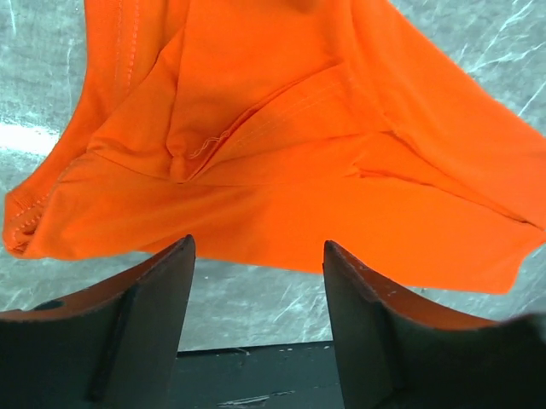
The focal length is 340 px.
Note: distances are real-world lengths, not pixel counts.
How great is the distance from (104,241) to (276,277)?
159 mm

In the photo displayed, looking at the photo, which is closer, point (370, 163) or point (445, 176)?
point (370, 163)

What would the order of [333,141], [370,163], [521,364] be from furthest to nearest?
[370,163] → [333,141] → [521,364]

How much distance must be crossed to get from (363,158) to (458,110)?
4.57 inches

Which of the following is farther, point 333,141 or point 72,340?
point 333,141

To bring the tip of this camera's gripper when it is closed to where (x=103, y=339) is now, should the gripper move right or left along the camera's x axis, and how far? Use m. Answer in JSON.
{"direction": "left", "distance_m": 0.030}

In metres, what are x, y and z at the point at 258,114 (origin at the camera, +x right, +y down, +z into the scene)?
(-0.009, -0.063, 0.227)

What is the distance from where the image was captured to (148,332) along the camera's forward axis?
96 mm

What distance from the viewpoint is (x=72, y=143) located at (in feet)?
0.651

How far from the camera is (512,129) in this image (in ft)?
1.216

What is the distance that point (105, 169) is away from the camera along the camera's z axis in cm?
19.3

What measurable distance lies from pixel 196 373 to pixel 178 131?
0.237 metres

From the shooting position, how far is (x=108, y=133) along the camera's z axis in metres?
0.196

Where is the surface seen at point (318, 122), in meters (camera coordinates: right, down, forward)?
(0.035, -0.064, 0.251)

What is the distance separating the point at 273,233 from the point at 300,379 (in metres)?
0.215

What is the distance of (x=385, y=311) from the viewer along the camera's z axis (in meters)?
0.073

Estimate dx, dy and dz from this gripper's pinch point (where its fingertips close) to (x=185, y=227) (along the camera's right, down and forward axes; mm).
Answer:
(-56, -3, 91)

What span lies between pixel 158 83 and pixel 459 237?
0.382m

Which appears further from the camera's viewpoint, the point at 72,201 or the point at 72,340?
the point at 72,201

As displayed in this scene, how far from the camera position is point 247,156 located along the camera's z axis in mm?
245

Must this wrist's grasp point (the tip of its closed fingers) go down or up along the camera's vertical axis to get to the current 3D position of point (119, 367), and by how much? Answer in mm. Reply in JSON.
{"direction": "down", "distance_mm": 21}

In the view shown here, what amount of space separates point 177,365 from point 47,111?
0.780 ft

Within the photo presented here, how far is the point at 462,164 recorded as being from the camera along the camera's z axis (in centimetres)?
35.4

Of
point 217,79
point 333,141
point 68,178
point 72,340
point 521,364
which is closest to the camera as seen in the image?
point 521,364

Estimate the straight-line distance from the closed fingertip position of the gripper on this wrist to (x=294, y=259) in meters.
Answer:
0.167

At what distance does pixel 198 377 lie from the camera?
0.324 meters

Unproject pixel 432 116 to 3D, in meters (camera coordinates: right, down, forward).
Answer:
(0.150, -0.084, 0.309)
